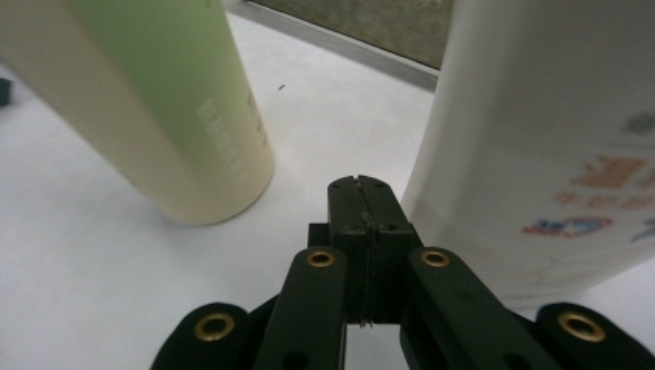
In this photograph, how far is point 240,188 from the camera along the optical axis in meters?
0.180

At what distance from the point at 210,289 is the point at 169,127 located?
0.298ft

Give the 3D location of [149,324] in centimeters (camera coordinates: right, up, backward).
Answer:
(-9.0, -7.1, -16.8)

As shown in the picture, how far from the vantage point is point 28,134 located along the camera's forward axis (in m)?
0.249

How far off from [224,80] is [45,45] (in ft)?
0.188

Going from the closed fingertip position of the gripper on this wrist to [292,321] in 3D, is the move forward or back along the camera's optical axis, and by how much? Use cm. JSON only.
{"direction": "back", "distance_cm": 5.7}

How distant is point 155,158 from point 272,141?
0.318 feet

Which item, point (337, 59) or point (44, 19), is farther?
point (337, 59)

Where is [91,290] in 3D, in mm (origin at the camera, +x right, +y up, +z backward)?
(-127, -58, -180)

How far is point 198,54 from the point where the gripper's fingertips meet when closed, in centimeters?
7.7

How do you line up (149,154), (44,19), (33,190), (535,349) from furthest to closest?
(33,190), (149,154), (44,19), (535,349)

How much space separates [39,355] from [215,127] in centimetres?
14.6

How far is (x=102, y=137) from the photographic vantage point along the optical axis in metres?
0.127

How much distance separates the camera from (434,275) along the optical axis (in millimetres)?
66

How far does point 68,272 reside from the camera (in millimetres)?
187

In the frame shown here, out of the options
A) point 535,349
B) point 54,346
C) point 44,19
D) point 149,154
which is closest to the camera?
point 535,349

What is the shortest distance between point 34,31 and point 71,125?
4.4cm

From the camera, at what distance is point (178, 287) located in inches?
6.99

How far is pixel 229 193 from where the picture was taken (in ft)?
0.579

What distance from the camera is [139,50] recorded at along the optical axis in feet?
0.337

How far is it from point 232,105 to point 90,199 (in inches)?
5.37

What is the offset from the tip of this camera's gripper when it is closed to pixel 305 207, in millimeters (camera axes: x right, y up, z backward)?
(-22, -7, -85)

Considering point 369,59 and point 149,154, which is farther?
point 369,59

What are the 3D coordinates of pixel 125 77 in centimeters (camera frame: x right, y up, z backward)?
(-6.4, 3.4, -10.6)

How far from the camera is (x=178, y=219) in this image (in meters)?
0.189

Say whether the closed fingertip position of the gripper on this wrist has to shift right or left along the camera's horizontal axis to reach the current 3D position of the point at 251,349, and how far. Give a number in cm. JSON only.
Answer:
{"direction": "left", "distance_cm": 2.2}

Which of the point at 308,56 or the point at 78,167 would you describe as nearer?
the point at 78,167
